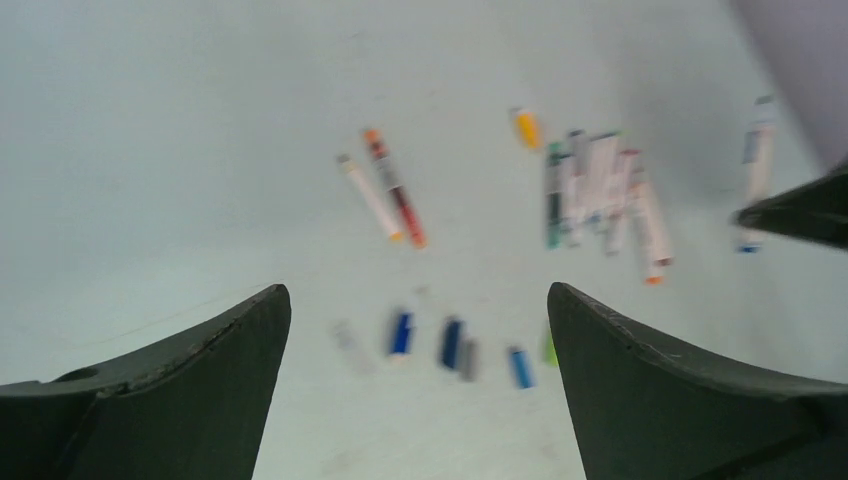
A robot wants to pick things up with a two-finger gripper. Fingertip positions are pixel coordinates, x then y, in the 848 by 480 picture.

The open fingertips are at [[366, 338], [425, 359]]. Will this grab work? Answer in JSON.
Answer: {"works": true}

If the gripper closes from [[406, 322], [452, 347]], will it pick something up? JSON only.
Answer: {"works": false, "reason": "finger_hits_object"}

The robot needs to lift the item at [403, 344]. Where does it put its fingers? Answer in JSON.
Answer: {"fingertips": [[380, 328], [421, 341]]}

